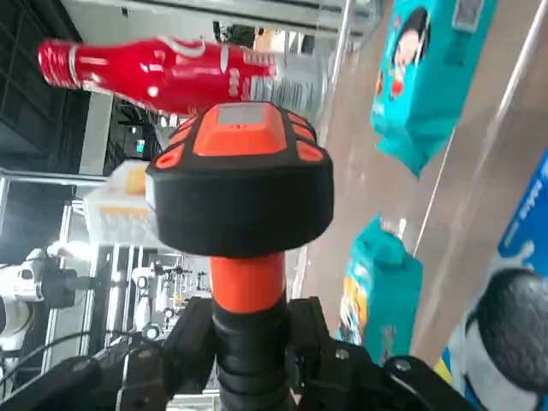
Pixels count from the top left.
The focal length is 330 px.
The actual distance between the cookies @ (121,193) and the surface at (417,30) is close to 213 mm.
The cookies @ (121,193) sits 241 mm from the camera.
The straight-line distance between the bottled Coca-Cola @ (172,72) and the surface at (399,65) is 138 mm.
The estimated depth of the scanner @ (244,183) from the camera is 81 mm.
In camera coordinates, the surface at (261,330) has a depth of 112 mm.
The range from the camera to the surface at (415,382) is 91 mm.
The scanner @ (244,183) and the surface at (254,298) sit about 44 mm from each other.
The range from the camera to the surface at (399,65) is 175 mm.
